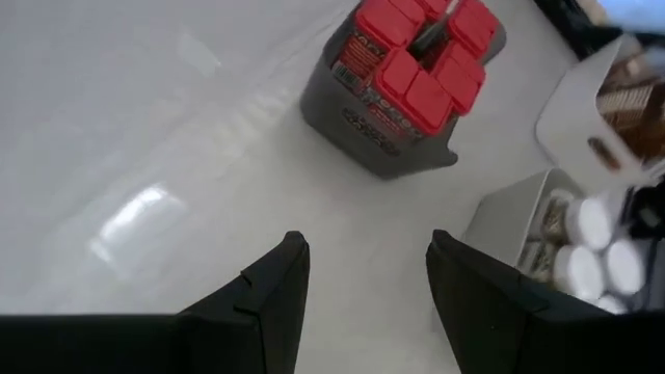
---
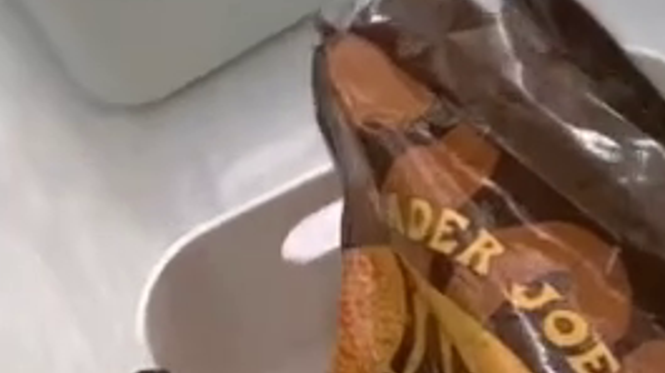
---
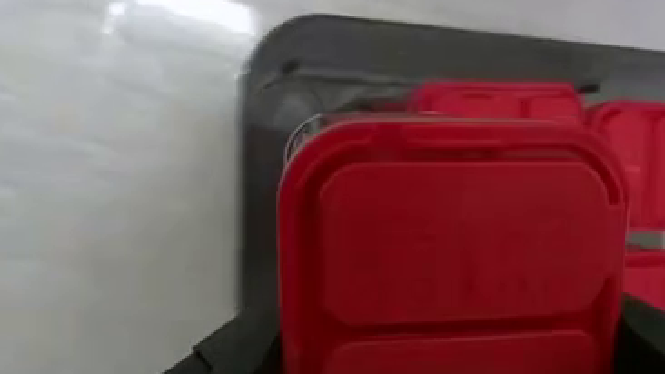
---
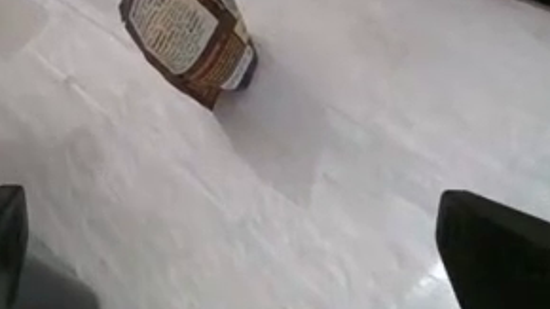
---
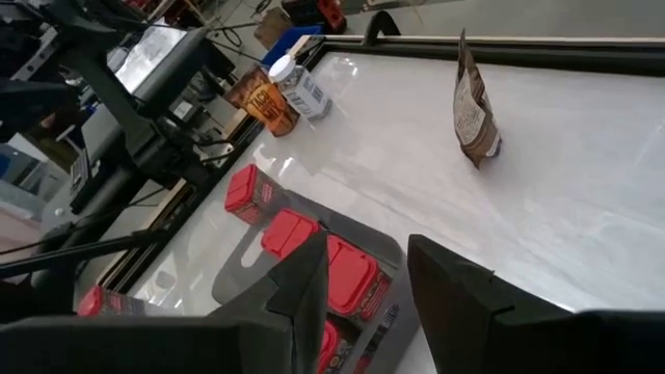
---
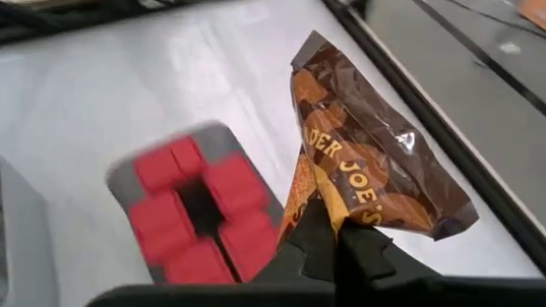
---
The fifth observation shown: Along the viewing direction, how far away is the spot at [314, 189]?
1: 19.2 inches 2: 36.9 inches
1
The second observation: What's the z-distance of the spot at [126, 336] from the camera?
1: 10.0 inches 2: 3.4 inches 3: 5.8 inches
1
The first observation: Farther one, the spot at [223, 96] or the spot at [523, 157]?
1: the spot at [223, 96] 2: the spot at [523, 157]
2
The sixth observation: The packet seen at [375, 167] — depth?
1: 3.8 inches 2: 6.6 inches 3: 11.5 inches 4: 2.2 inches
1
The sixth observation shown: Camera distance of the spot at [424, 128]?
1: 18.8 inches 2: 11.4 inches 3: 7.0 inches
1
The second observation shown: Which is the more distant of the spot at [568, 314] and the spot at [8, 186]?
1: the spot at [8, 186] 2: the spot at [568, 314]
1
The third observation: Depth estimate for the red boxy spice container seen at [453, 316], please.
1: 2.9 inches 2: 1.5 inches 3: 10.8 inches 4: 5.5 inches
1
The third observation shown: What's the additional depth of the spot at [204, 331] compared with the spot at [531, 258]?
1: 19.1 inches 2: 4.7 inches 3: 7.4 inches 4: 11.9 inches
3
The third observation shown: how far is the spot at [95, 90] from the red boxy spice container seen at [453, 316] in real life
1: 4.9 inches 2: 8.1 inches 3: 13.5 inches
2
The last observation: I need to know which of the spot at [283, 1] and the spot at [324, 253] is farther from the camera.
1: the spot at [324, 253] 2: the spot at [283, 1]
2
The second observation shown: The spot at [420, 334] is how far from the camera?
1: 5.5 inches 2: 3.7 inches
2
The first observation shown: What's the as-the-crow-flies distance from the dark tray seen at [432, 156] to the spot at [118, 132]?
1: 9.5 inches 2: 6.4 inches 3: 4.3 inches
1
